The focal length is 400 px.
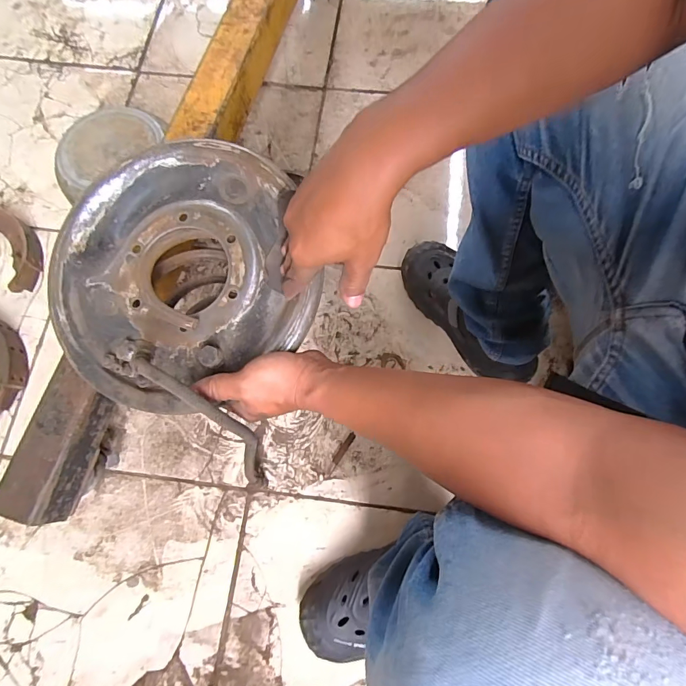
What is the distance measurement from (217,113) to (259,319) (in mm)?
409

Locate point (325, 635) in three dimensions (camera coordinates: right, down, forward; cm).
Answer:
(-2.2, 37.5, 51.0)

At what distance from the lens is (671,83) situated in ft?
1.094

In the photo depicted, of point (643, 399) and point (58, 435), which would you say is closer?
point (643, 399)

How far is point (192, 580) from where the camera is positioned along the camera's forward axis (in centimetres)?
58.1

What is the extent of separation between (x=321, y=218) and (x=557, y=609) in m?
0.248

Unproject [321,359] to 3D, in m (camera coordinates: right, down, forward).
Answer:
(-0.019, 0.015, 0.368)

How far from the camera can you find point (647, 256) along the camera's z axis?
1.103ft

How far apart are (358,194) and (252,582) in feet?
1.857

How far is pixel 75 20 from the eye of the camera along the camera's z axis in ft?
2.964

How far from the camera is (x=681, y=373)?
0.296m

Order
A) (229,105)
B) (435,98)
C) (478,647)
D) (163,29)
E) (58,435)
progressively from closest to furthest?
(478,647)
(435,98)
(58,435)
(229,105)
(163,29)

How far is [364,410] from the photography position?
0.300 meters

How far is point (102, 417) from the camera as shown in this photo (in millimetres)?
528

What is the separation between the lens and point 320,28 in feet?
2.990

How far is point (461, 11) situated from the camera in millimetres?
901

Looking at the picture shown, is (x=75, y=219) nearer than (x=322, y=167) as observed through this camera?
No

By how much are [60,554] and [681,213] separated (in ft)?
2.772

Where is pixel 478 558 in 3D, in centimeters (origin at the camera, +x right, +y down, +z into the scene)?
(6.9, 10.9, 20.2)

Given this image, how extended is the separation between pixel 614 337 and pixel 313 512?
465mm

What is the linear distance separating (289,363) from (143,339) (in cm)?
15.6

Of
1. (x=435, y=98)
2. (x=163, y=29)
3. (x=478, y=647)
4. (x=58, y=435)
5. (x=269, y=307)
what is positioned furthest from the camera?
(x=163, y=29)

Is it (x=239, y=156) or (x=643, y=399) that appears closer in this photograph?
(x=643, y=399)
